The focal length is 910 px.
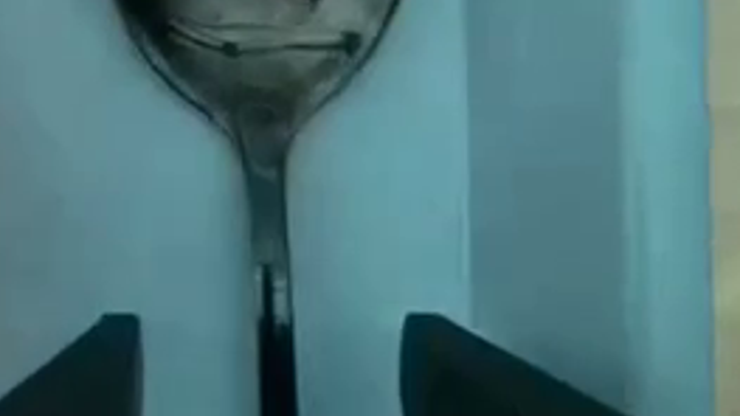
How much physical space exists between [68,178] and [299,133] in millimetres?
30

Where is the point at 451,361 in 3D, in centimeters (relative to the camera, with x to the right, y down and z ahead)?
(0.8, 1.5, 9.5)

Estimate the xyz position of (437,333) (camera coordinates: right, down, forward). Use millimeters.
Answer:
(7, 14, 103)

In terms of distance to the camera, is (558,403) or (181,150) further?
(181,150)

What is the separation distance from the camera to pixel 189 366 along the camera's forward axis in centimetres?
11.3

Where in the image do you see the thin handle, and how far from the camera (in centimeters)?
[265, 307], 11.3 centimeters

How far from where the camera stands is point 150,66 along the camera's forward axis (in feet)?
0.36

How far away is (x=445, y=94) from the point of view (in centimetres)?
12.1

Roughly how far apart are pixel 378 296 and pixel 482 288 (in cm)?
1.3

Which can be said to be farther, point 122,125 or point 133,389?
point 122,125

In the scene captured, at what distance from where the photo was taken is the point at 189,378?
113mm

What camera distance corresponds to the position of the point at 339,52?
4.48 inches

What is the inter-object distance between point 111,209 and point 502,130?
50 mm

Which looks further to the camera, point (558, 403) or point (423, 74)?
point (423, 74)

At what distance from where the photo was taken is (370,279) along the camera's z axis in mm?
117

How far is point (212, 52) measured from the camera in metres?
0.11

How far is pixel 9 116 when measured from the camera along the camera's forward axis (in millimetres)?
113
